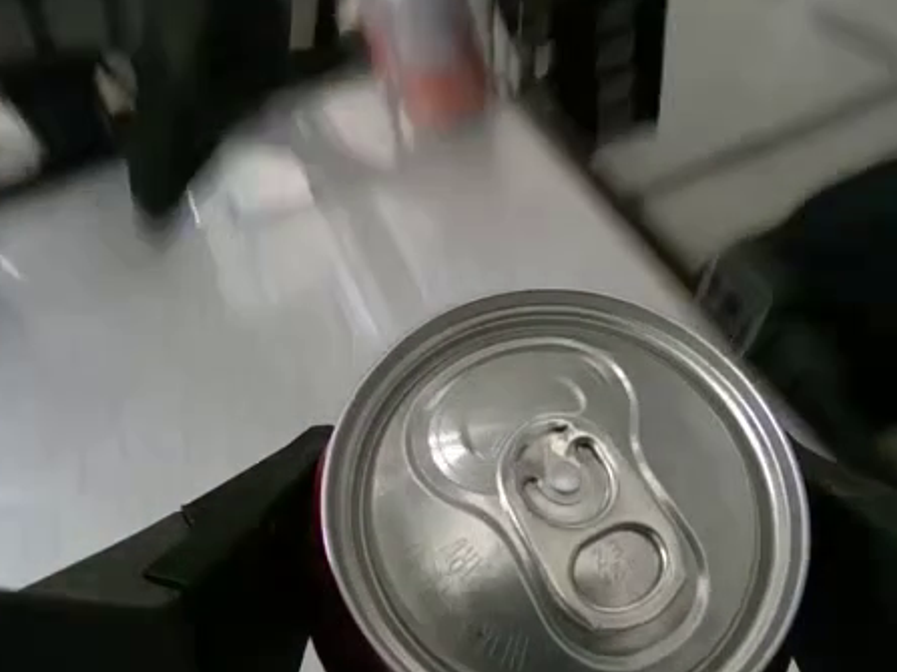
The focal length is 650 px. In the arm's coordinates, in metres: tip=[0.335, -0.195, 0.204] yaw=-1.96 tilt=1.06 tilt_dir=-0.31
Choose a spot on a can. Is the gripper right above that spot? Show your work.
Can: pixel (560, 496)
Where the gripper would land: (548, 462)
Gap right in the image ≈ 0.002 m
Gap up in the image ≈ -0.016 m
Image right, in the arm's axes = (cos(yaw), sin(yaw)) = (cos(-1.96), sin(-1.96)) = (-0.379, -0.925)
Image up, in the arm's axes = (-sin(yaw), cos(yaw)) = (0.925, -0.379)
Move = gap right × image right + gap up × image up = 0.002 × (-0.379, -0.925) + (-0.016) × (0.925, -0.379) = (-0.016, 0.004) m
New position = tip + move = (0.335, -0.195) + (-0.016, 0.004) = (0.319, -0.191) m
Distance to move = √((-0.016)² + 0.004²) = 0.016 m
Lined up (within 0.02 m)? 0.016 < 0.02, so yes
